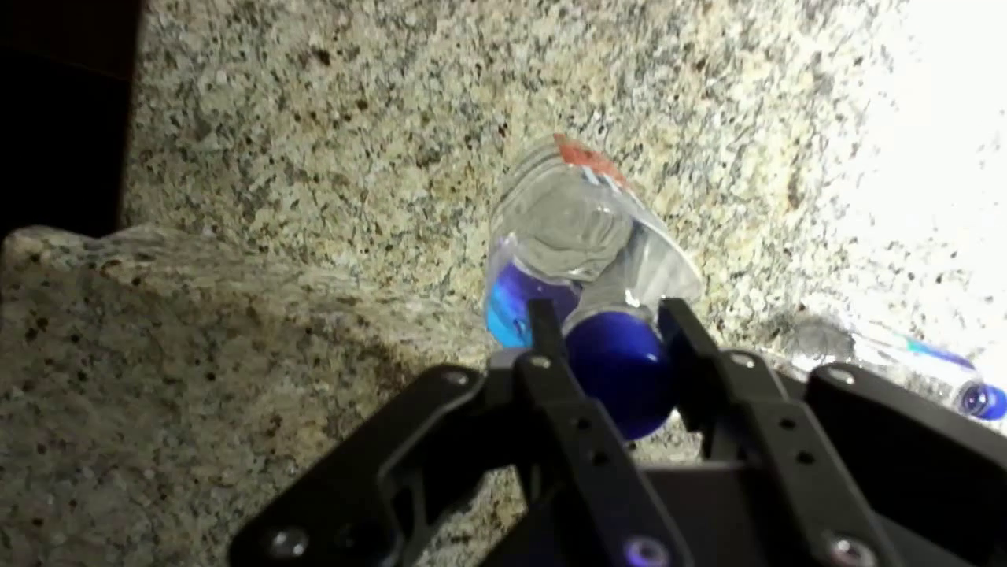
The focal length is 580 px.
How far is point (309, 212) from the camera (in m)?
0.456
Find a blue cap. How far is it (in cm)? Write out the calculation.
Location: (620, 365)
Edge pixels: (583, 320), (668, 416)
Span in pixels = sqrt((668 - 583)^2 + (416 - 320)^2) = 128 px
Actual span ≈ 3.1 cm
Depth = focal length * actual span / span in pixels = 580 * 3.1 / 128 = 14.0 cm
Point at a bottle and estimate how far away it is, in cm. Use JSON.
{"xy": [585, 253], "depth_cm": 18.1}
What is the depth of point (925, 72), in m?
0.446
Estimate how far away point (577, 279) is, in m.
0.177
